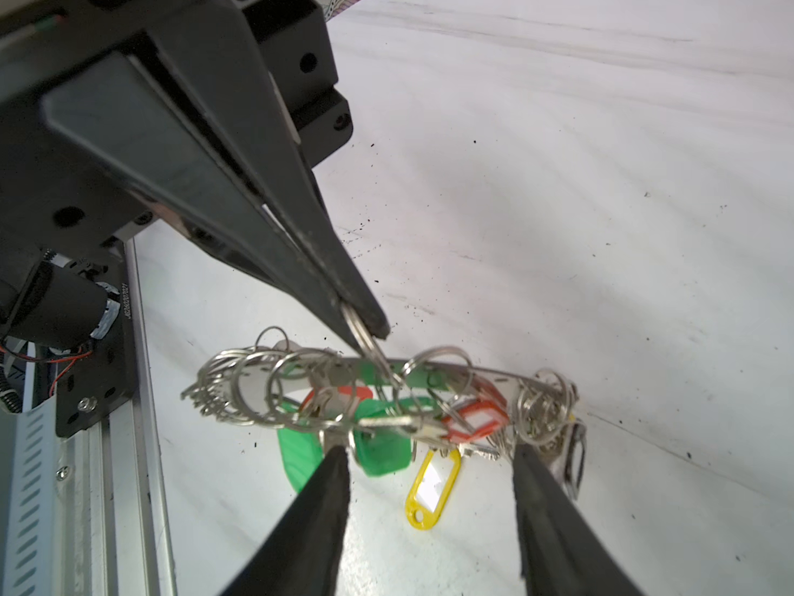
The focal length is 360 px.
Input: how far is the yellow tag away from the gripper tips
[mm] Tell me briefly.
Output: Distance from the fingertips to the yellow tag: 159 millimetres.
